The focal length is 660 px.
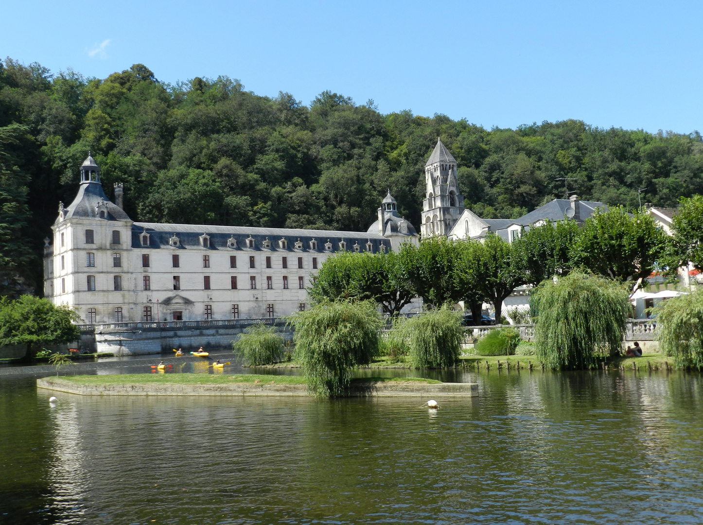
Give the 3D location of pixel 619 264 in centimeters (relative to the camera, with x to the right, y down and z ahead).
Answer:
(1673, 14, 4097)

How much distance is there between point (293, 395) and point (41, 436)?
950cm

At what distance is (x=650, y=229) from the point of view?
40469 mm

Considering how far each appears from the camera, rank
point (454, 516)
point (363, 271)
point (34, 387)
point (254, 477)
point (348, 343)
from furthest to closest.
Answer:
point (363, 271)
point (34, 387)
point (348, 343)
point (254, 477)
point (454, 516)

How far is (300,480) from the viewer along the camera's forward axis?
46.0 feet

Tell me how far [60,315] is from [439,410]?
4496 centimetres

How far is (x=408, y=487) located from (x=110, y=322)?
196 ft

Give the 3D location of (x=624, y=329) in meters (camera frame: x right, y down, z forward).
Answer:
(13.42, 3.29, 32.22)

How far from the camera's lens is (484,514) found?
11422 millimetres

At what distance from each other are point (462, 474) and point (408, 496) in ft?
5.87

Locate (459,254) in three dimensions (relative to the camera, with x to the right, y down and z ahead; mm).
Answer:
(8232, -610, 49875)

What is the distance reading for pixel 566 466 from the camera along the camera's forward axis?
14125mm

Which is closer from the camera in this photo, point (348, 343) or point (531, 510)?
point (531, 510)

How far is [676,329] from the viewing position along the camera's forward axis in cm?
2797

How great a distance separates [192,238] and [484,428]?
61.4 metres

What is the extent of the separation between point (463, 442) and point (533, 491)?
13.9ft

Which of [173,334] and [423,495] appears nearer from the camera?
[423,495]

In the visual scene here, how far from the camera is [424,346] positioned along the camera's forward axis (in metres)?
34.9

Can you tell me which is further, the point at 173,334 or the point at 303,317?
the point at 173,334

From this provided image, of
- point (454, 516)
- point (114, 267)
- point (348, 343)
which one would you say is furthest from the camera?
point (114, 267)

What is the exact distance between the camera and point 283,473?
14656mm

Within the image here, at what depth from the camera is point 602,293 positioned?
31.2m

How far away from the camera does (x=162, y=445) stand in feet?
59.4
